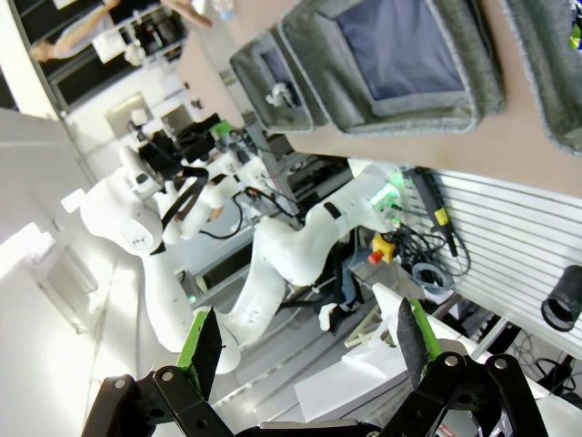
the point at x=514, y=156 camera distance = 34.0 centimeters
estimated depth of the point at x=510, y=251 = 61.1 centimeters
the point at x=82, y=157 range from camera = 527.2 centimeters
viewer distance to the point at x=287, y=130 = 73.8 centimeters
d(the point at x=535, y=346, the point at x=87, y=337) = 316.5 centimeters
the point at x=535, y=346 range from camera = 130.2 centimeters
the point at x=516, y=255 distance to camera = 60.2 centimeters
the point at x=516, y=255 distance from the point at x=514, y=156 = 36.8 centimeters
